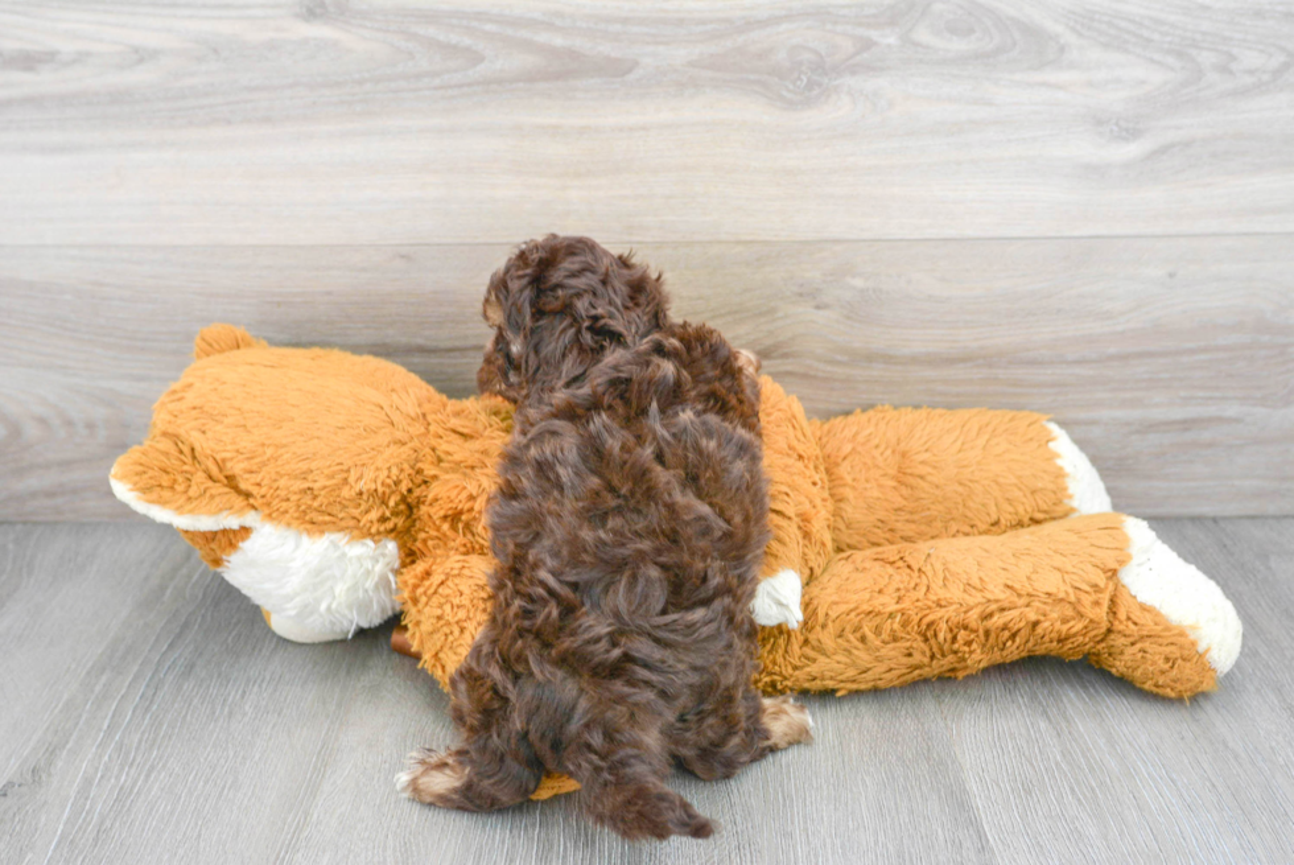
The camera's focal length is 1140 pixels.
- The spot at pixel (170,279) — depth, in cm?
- 74.2 centimetres
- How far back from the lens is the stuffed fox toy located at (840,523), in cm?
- 69.1 centimetres
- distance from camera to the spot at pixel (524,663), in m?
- 0.550 metres
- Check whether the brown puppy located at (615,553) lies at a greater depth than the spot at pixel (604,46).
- no
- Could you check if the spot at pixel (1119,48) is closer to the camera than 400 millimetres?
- no
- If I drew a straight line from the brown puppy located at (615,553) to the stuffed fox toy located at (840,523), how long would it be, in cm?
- 19.8 centimetres
